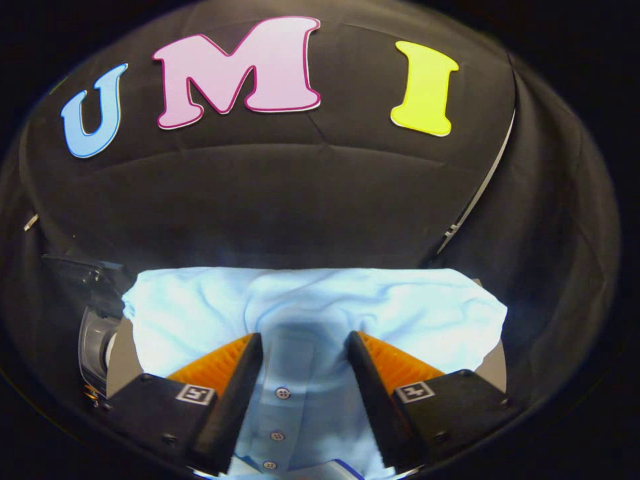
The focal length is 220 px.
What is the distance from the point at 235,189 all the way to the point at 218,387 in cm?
49.2

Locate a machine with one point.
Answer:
(94, 347)

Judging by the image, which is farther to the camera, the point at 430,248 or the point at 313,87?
the point at 430,248

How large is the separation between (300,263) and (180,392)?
64.9 cm

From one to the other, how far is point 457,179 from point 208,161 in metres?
0.63

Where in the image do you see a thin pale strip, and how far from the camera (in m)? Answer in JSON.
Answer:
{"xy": [485, 180], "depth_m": 0.491}

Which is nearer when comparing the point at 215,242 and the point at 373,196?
the point at 373,196

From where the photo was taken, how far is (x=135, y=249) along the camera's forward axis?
0.57 metres

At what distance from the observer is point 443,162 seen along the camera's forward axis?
0.45 m

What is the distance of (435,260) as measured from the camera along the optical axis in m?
0.77

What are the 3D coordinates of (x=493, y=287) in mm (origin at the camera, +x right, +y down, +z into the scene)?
(533, 156, 493)

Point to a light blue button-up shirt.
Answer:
(195, 313)

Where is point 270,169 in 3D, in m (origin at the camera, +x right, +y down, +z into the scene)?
(-0.108, -0.179, 0.452)

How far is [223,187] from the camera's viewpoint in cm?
47.1

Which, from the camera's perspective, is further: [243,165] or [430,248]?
[430,248]

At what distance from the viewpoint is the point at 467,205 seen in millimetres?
561

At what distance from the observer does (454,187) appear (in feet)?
1.67

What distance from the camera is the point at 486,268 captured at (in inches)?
21.05

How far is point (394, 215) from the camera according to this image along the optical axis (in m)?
0.57

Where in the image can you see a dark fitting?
(92, 272)

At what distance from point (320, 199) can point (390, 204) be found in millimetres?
183
